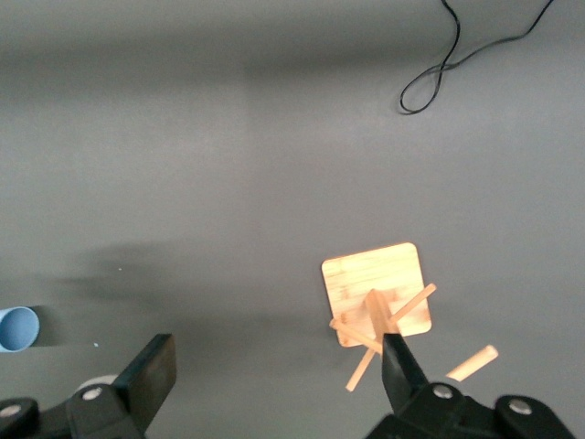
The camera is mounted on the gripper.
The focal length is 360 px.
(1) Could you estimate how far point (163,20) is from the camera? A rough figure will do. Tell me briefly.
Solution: The depth of point (163,20) is 586 millimeters.
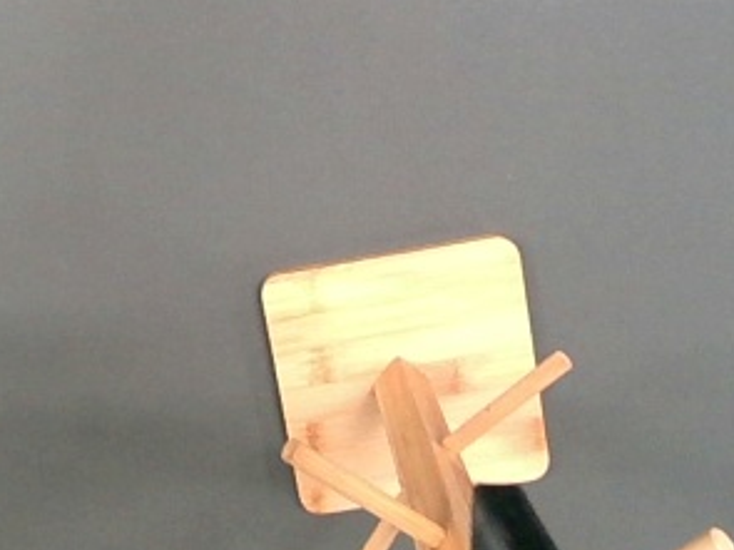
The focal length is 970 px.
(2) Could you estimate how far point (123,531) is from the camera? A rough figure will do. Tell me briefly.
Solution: The depth of point (123,531) is 645 millimeters.
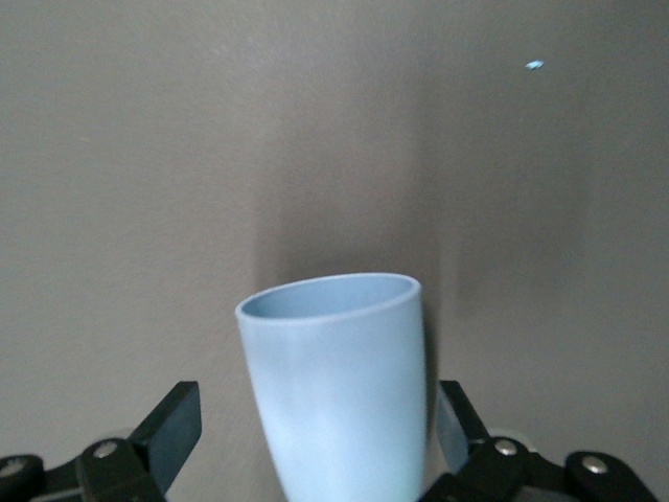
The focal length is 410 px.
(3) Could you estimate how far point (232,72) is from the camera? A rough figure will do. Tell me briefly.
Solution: The depth of point (232,72) is 214 millimeters.
